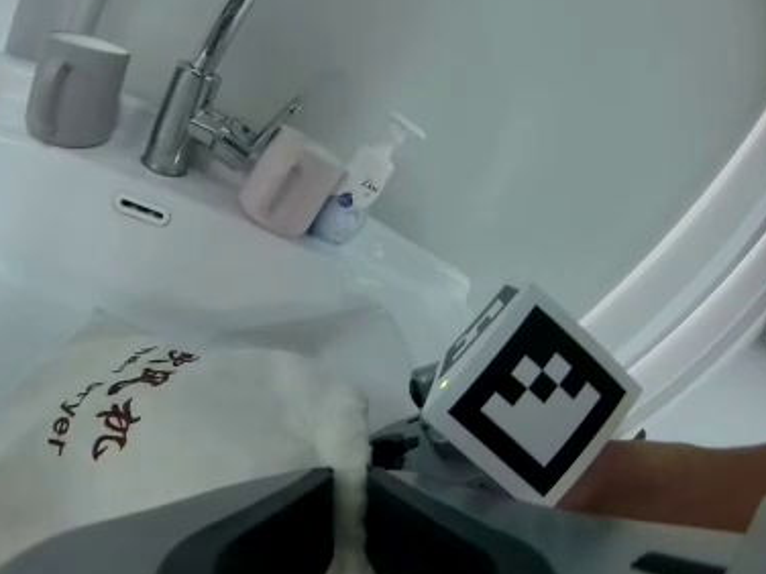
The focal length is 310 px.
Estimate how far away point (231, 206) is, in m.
0.296
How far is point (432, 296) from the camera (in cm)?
52.1
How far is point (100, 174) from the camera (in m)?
0.220
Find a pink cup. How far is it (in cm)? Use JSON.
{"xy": [292, 184], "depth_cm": 27.4}
